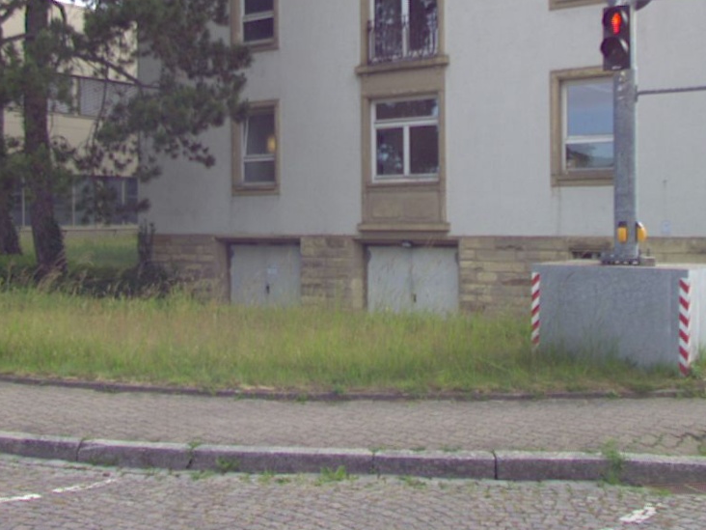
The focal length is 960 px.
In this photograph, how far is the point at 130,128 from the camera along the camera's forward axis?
1779cm

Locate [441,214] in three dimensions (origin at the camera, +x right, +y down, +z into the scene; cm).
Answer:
(185, -106, 2080)

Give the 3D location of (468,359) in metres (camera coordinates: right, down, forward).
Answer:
(1.03, 0.83, 8.93)

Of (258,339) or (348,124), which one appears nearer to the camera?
(258,339)

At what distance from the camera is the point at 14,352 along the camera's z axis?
938cm

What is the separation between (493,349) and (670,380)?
5.06 ft

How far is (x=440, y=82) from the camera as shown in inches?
815

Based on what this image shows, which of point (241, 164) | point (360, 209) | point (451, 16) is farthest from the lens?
point (241, 164)

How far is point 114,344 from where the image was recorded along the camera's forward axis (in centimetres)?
948

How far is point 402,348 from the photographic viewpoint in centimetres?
895

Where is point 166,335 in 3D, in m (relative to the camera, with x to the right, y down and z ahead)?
(-1.91, 0.70, 9.76)

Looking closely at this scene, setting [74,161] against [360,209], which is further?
[360,209]

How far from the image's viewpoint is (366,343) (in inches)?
365

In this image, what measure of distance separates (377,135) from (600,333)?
44.5 feet

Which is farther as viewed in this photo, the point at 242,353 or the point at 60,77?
the point at 60,77

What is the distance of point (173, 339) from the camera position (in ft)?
30.0

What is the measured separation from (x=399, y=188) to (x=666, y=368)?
13.1 m

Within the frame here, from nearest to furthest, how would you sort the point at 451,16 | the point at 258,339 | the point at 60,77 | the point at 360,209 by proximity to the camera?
the point at 258,339
the point at 60,77
the point at 451,16
the point at 360,209

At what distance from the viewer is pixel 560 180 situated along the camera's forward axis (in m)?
19.3

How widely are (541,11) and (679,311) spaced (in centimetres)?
1204

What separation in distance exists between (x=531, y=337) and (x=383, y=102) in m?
11.5

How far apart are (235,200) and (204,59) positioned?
4.78 metres

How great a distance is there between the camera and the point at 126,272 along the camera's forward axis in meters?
25.6
